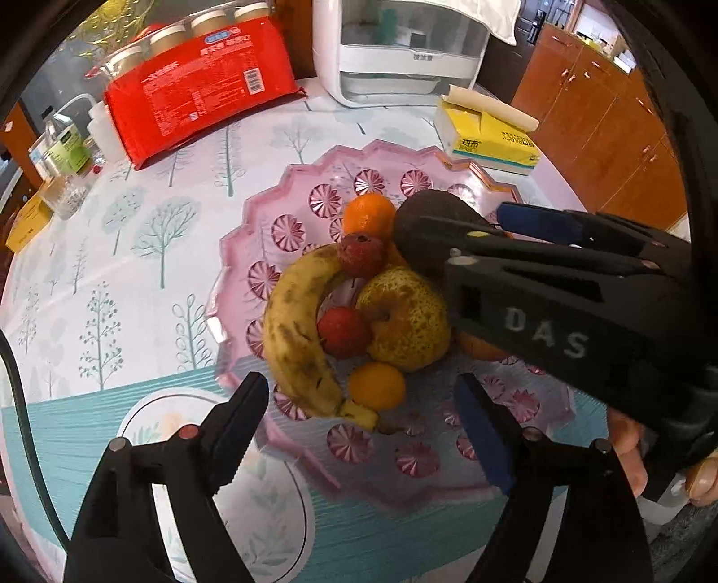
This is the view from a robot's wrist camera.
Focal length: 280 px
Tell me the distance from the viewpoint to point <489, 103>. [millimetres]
Relative to the camera, point <489, 103> sits at a depth of 256 mm.
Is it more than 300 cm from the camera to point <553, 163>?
no
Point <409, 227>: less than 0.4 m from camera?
yes
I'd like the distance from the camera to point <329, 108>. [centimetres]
Looking through the camera, point <329, 108> is about 35 cm away.
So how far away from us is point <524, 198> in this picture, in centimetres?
Seen from the camera, point <524, 198> lies at a depth of 30 cm.
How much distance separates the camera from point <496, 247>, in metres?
From the lens, point <496, 247> is about 0.07 m away.
